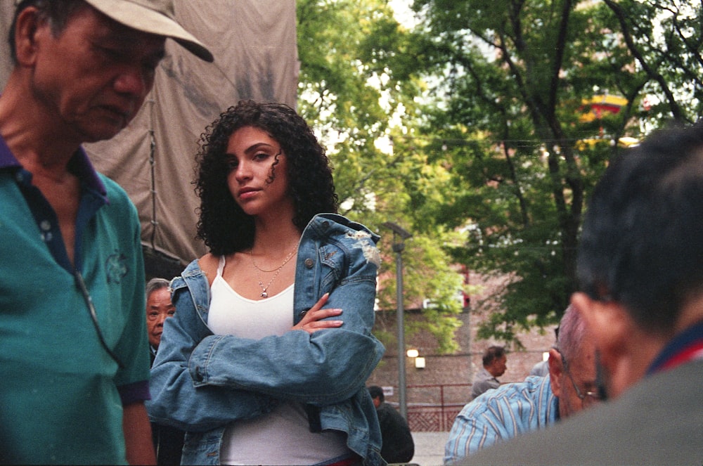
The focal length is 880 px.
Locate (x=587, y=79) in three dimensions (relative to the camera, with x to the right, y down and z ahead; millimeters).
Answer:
(4332, -2828, 16094)

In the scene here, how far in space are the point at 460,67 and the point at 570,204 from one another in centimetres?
351

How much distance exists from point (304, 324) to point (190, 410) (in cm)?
35

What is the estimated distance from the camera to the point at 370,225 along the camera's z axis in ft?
71.9

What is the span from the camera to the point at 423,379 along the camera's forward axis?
137 ft

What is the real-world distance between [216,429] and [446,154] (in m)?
16.2

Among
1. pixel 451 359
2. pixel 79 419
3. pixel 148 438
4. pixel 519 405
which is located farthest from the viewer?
pixel 451 359

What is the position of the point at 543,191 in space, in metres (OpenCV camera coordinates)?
(3.54, -0.77, 16.19)

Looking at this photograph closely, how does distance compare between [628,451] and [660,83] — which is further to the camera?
[660,83]

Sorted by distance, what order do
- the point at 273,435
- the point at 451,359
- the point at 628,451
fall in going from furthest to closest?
1. the point at 451,359
2. the point at 273,435
3. the point at 628,451

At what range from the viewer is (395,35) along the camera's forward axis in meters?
17.5

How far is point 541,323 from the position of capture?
56.2ft

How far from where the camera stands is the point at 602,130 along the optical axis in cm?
1614

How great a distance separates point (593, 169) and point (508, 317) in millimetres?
3686

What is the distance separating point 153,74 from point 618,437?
1.10 metres

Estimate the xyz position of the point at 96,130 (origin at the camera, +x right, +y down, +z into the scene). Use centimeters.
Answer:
(-44, -18, 150)

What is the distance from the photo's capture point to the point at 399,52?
57.1ft

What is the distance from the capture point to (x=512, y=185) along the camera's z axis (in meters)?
16.6

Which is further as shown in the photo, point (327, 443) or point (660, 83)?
point (660, 83)

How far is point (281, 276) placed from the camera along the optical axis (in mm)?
2449

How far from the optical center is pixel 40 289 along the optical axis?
1.41 m

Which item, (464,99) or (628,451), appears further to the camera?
(464,99)

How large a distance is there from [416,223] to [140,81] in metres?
18.4
